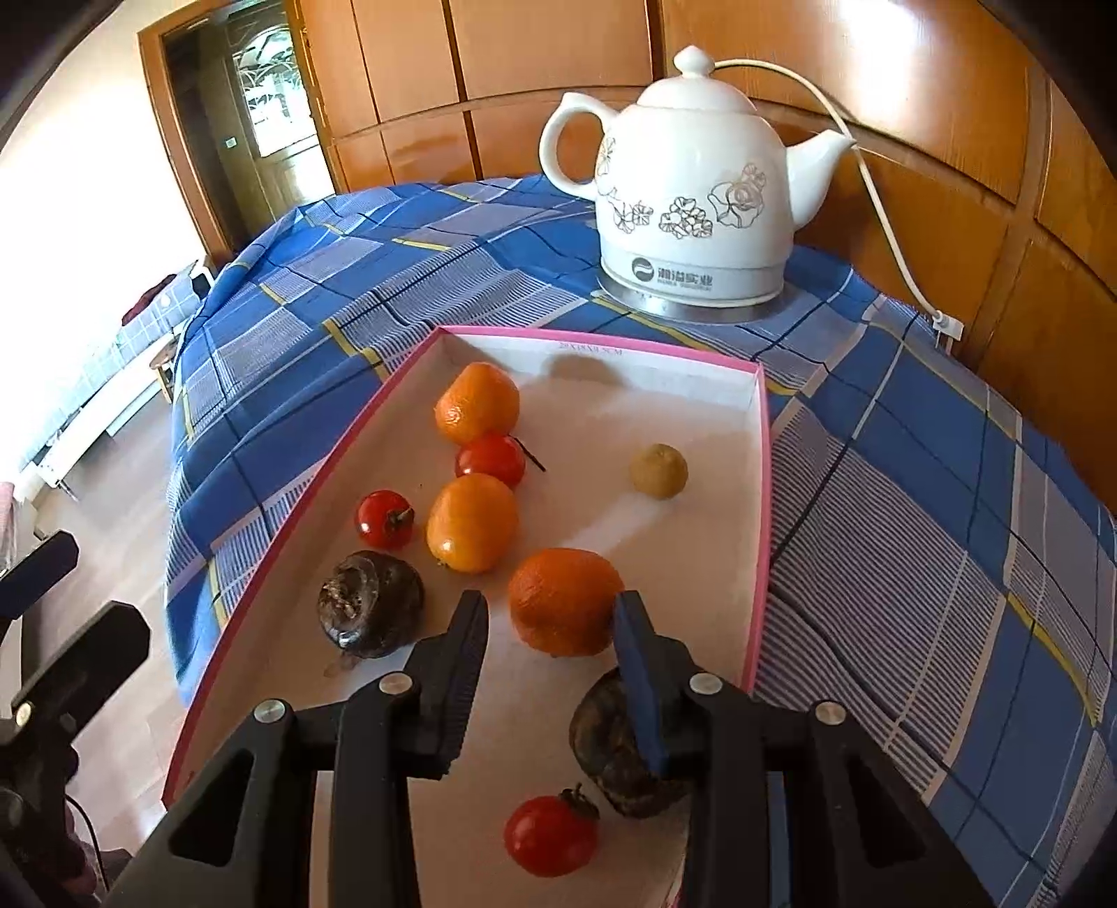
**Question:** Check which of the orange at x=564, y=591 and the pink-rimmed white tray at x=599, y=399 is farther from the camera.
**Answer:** pink-rimmed white tray

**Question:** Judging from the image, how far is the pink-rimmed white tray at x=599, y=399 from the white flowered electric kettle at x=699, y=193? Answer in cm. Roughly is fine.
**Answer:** 14

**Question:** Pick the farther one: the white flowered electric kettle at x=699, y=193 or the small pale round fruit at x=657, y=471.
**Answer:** white flowered electric kettle

